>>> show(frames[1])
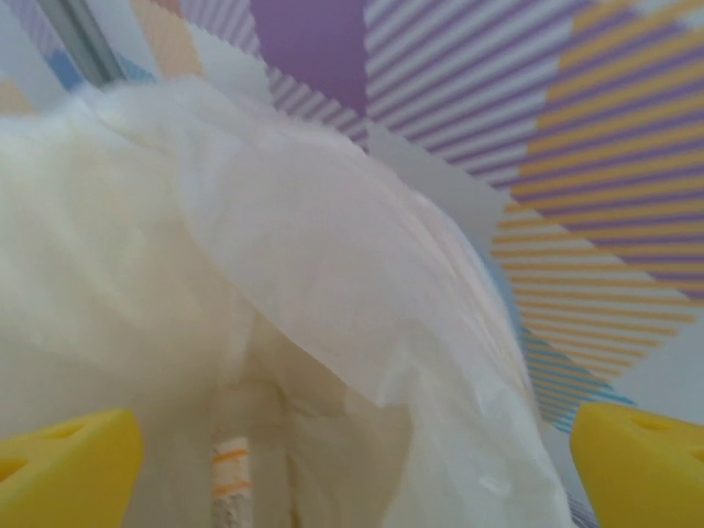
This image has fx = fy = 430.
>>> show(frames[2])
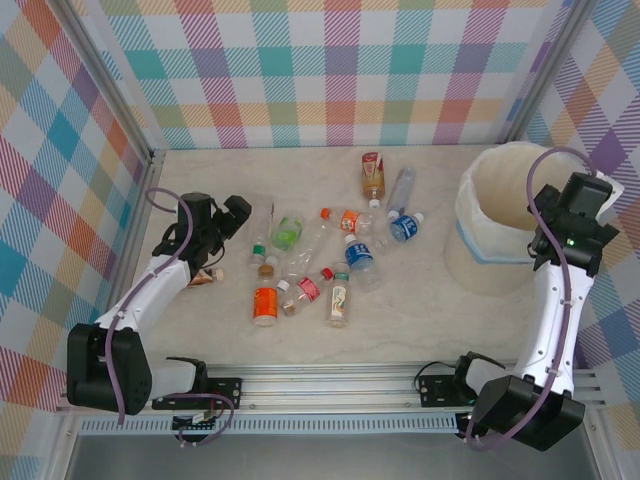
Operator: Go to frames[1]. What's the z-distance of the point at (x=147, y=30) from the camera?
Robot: 36.1 cm
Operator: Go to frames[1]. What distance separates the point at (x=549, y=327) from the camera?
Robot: 23.8 cm
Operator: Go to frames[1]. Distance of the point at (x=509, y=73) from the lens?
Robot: 15.9 cm
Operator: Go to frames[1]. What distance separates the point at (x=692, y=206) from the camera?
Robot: 14.3 cm
